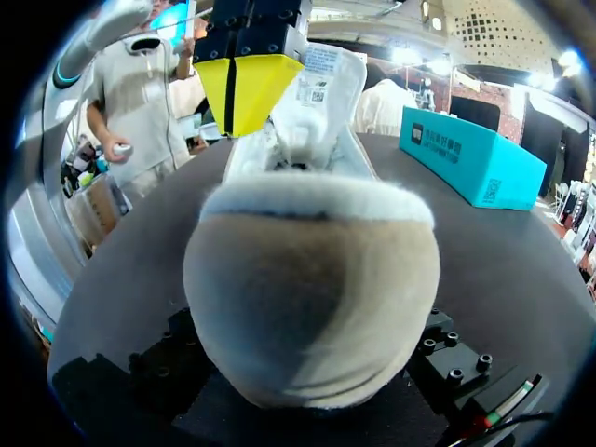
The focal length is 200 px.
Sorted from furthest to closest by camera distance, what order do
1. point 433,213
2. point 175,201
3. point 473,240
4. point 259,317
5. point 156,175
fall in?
point 156,175
point 175,201
point 433,213
point 473,240
point 259,317

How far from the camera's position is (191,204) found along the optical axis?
26.7cm

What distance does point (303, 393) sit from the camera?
0.04 meters

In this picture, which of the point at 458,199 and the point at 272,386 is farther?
the point at 458,199

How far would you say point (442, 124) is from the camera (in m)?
0.31

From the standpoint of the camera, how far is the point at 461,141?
26.2cm

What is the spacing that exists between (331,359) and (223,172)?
0.40m

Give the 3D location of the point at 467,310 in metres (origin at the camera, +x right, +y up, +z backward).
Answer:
(0.137, -0.071, -0.119)

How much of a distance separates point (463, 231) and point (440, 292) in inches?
4.92

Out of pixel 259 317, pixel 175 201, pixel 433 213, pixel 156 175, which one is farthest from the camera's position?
pixel 156 175

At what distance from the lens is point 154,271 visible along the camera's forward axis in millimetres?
156

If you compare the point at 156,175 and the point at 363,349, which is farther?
the point at 156,175

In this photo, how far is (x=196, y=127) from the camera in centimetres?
195.9

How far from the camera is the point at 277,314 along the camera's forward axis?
38mm

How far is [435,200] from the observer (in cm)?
26.9

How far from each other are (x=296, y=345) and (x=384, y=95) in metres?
1.16

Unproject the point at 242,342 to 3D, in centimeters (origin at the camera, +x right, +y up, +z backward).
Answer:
(-1.6, -2.7, -3.9)

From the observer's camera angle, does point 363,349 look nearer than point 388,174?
Yes

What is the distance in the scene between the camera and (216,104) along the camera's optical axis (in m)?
0.06

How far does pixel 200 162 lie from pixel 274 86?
504 mm

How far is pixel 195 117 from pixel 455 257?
277.7cm

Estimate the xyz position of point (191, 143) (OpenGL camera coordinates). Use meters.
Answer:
(-1.761, 1.252, -2.301)
